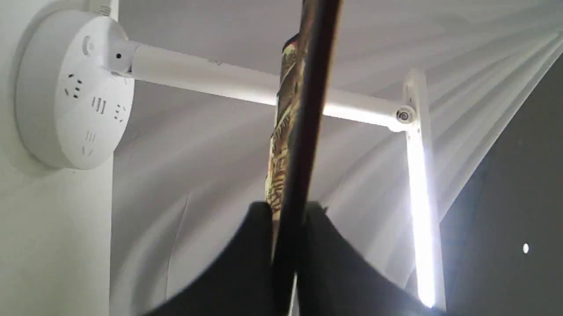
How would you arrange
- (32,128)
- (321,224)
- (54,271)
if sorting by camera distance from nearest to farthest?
(321,224) → (32,128) → (54,271)

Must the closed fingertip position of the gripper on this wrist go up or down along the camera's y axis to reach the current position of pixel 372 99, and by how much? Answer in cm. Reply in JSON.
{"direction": "up", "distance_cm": 6.2}

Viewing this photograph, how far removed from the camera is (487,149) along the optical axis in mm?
1222

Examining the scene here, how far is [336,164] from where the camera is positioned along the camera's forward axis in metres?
1.308

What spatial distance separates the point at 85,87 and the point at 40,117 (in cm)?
4.9

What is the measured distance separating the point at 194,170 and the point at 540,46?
105.1 centimetres

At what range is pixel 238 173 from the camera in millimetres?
1312

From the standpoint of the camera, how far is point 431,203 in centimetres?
34.1

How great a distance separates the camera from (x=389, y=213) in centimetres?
135.7

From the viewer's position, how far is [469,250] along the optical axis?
3690mm

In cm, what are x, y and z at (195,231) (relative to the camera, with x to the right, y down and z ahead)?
(-28.0, 33.1, 136.6)

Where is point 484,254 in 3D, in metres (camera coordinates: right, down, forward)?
(1.886, 1.088, 3.630)

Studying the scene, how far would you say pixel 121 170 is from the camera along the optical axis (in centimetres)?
129.2

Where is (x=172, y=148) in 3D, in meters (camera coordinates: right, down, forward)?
(-0.336, 0.042, 1.276)

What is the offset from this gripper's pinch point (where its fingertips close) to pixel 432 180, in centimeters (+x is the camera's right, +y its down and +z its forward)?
(13.4, 1.0, 22.5)

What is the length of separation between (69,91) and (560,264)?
377.4cm

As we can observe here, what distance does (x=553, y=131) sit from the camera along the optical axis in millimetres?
3029

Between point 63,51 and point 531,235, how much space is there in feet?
12.544

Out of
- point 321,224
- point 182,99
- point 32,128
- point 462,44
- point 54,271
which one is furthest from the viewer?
point 182,99

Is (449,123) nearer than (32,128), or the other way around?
(32,128)

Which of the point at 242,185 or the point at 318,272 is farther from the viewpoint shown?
the point at 242,185

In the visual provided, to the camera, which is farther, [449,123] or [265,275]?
[449,123]

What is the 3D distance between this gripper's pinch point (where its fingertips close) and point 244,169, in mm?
1196

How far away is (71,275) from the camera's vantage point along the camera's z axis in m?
0.431

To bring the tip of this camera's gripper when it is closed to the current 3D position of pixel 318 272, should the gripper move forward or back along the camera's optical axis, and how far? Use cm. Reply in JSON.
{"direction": "back", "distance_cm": 4.4}

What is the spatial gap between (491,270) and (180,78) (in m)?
4.024

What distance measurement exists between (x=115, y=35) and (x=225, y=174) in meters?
0.969
